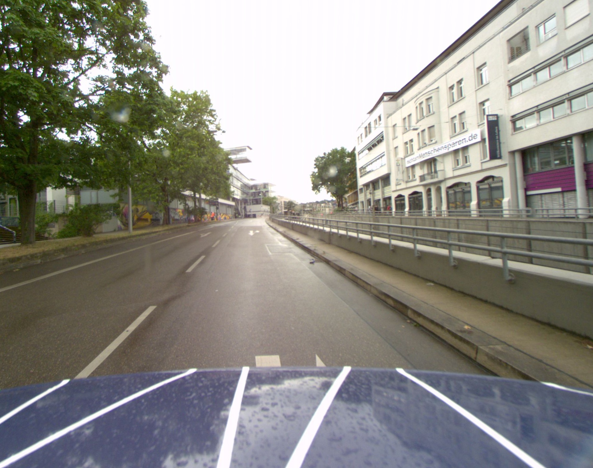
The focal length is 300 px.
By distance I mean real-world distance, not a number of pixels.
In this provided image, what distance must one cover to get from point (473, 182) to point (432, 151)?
647 cm

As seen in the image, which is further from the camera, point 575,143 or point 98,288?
point 575,143

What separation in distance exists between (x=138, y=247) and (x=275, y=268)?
10070mm

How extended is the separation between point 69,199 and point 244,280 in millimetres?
29699

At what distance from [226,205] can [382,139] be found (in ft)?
131

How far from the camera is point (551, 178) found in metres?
26.7

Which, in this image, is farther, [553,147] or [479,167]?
[479,167]

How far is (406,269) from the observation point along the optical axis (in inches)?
263

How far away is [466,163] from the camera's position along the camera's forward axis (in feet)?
112

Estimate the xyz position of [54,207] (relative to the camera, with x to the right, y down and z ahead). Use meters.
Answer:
(-25.29, -2.63, 27.26)

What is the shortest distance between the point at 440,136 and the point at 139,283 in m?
37.7

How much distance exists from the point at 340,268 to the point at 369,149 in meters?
52.1

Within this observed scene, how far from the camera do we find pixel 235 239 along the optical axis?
710 inches

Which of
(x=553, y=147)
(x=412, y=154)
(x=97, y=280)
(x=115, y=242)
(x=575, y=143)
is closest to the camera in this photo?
(x=97, y=280)

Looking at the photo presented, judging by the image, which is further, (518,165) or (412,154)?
(412,154)

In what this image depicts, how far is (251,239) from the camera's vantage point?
18009 mm

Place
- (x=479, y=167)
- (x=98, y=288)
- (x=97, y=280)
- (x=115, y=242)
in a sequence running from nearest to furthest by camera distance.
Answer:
(x=98, y=288), (x=97, y=280), (x=115, y=242), (x=479, y=167)

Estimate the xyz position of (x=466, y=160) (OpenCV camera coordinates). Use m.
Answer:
(16.97, -7.69, 34.10)

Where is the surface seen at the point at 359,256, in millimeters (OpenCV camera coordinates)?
(1707, 625, 9222)

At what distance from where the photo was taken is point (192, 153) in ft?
78.5

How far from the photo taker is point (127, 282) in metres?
7.25

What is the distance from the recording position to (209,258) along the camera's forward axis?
35.8ft

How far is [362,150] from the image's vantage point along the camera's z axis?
61.8 m
